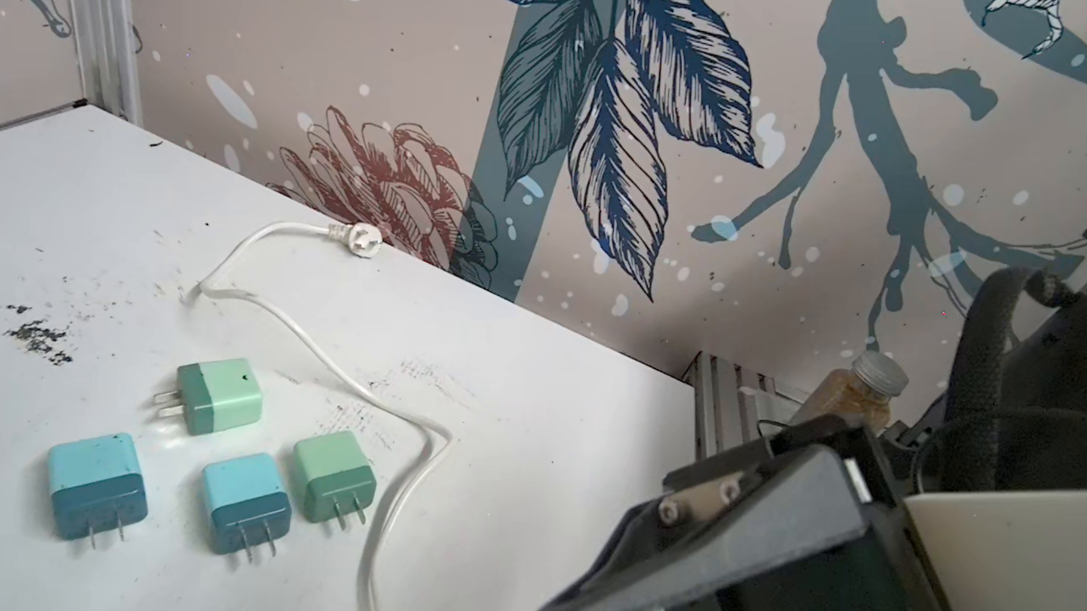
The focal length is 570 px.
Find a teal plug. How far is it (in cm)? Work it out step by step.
Location: (213, 398)
Edge pixels: (160, 406), (258, 386)
Size in the image = √((258 - 160)² + (406 - 386)²) = 100 px
Real size ≈ 6.8 cm
Distance = focal length × real size / size in the image = 570 × 6.8 / 100 = 38.8 cm
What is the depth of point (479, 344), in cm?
53.5
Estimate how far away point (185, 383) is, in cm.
37.0
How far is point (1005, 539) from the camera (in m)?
0.127
